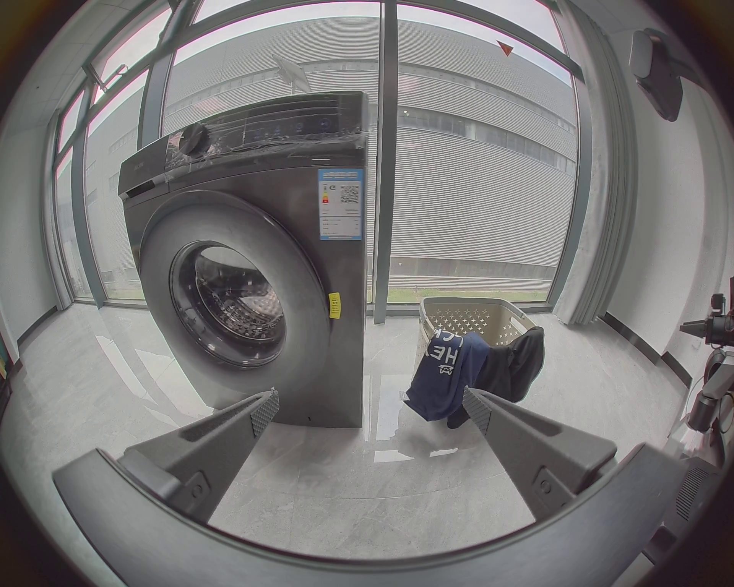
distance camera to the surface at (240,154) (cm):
23.5
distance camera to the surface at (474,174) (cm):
95.7
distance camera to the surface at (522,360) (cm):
47.1
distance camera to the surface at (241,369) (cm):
44.3
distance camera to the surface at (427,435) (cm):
56.5
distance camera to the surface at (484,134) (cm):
84.6
